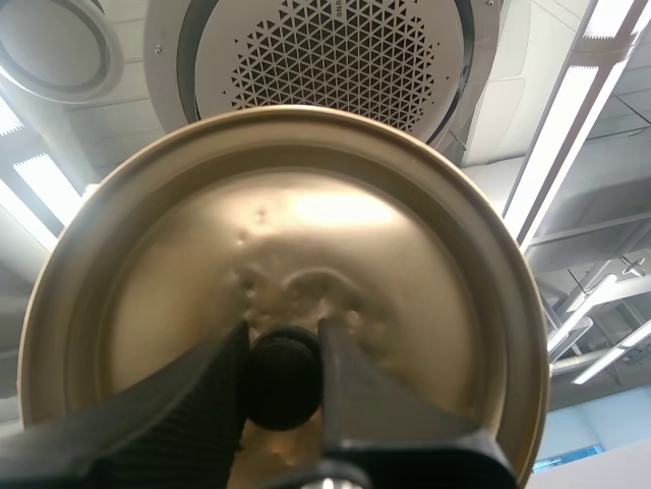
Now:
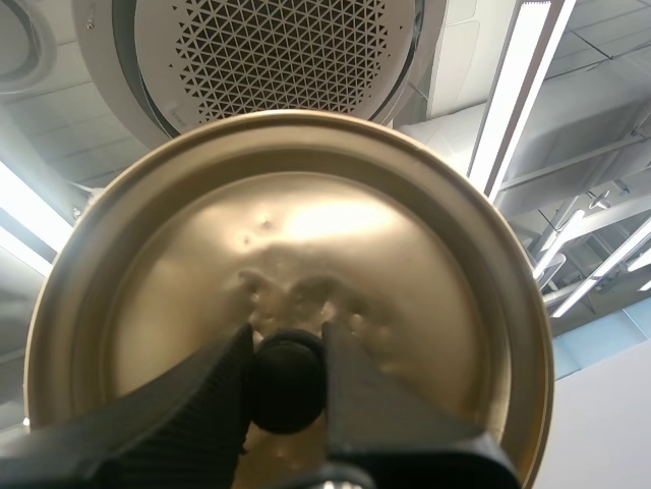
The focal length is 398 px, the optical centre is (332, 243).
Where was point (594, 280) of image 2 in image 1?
[622, 350]
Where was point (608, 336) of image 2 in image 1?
[634, 413]
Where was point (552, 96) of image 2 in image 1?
[591, 157]
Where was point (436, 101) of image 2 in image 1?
[474, 150]
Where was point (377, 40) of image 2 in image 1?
[424, 85]
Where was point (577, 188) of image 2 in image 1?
[610, 252]
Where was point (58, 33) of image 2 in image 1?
[127, 52]
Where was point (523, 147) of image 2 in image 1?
[557, 204]
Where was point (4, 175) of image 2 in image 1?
[56, 176]
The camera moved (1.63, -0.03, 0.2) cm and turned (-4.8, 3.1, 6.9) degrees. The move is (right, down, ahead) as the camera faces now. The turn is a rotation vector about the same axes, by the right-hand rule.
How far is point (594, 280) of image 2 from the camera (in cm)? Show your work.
In image 1: (622, 350)
Lens distortion: small
Corrected for the turn = (622, 350) rotated by (4.8, -3.1, -6.9) degrees = (594, 280)
Parallax in x = 594 - 594 = 0 px, too small to triangulate
Depth by eye: about 502.0 cm
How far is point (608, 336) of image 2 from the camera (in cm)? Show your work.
In image 1: (634, 413)
Lens distortion: small
Corrected for the turn = (634, 413) rotated by (4.8, -3.1, -6.9) degrees = (609, 336)
Parallax in x = 609 - 608 = 1 px, too small to triangulate
Depth by eye: about 576.0 cm
